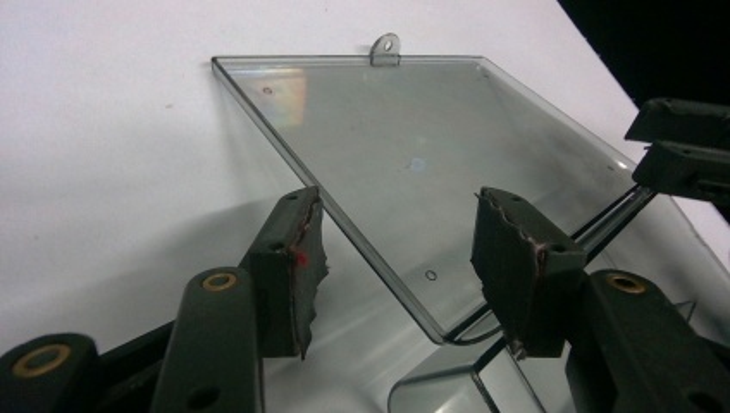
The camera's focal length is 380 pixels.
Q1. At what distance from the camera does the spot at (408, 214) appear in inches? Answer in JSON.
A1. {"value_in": 6.0}

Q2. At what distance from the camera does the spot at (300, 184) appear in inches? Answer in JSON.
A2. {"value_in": 5.3}

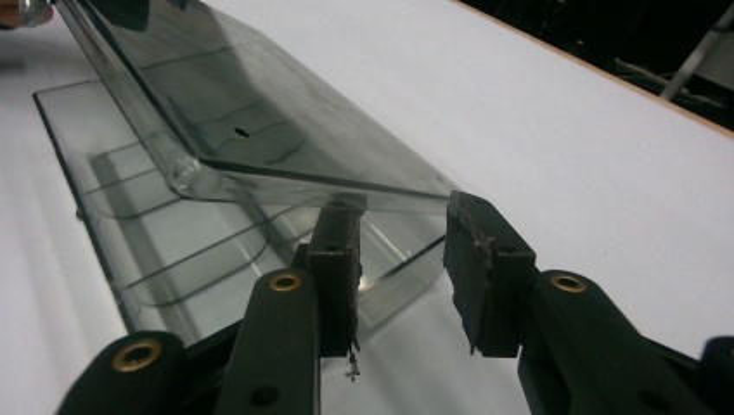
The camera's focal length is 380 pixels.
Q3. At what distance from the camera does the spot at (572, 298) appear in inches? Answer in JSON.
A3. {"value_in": 2.6}

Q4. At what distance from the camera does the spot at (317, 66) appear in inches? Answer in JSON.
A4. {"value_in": 12.7}

